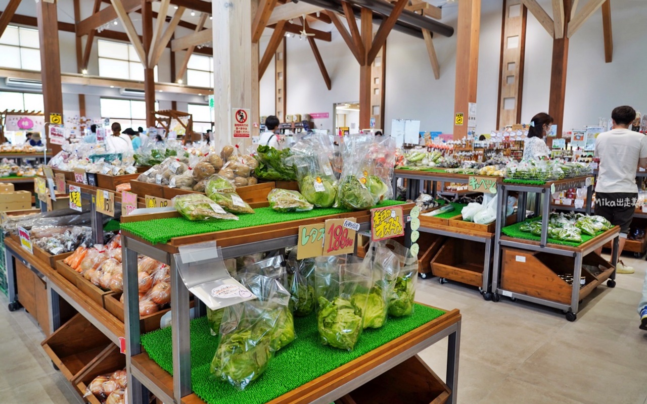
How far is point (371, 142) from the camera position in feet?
6.48

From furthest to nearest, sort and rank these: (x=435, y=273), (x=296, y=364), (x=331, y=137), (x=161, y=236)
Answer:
1. (x=435, y=273)
2. (x=331, y=137)
3. (x=296, y=364)
4. (x=161, y=236)

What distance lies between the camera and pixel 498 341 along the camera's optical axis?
312 centimetres

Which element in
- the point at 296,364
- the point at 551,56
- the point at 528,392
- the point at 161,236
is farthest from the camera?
the point at 551,56

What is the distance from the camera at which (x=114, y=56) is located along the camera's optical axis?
1669 centimetres

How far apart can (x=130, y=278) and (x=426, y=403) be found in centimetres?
131

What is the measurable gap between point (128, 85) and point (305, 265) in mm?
16486

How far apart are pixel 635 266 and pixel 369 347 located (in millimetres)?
4870

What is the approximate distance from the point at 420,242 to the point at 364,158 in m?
3.04

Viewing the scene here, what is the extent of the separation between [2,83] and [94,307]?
16.0 meters

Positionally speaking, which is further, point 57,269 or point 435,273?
point 435,273

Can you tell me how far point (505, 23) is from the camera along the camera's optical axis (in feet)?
36.1

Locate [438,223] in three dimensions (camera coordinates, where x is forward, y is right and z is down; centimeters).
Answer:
(430, 112, 21)

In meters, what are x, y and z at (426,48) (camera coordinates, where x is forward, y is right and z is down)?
(12.41, 2.90, -4.31)

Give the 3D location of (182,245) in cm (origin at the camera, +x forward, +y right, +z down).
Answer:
(119, -38, 12)

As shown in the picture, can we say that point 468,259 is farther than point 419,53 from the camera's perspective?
No

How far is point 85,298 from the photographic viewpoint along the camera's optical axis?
2139mm

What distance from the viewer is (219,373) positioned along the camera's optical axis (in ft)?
4.27

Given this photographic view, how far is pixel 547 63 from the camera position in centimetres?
1045

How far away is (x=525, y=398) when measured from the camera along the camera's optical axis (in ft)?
7.92

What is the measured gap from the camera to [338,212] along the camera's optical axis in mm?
1708

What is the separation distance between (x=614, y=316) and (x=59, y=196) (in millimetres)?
4714

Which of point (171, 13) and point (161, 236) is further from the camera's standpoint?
point (171, 13)
